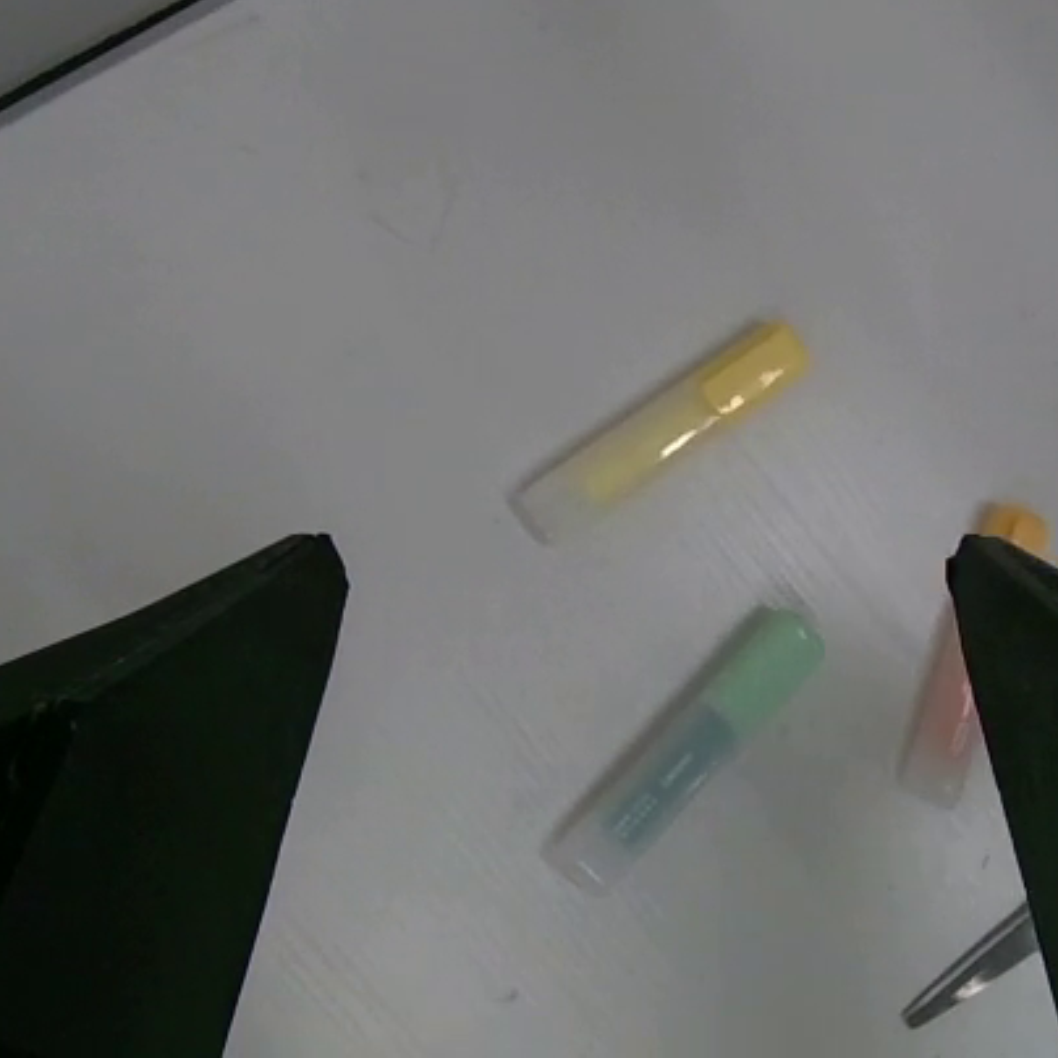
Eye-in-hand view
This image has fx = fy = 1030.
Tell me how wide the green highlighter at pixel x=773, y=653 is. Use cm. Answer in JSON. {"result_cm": 2.3}
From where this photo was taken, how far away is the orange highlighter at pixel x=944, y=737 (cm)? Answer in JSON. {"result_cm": 38.8}
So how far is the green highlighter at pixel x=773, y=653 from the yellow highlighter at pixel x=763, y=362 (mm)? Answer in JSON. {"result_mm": 104}
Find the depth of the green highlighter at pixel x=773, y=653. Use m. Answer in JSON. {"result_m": 0.363}
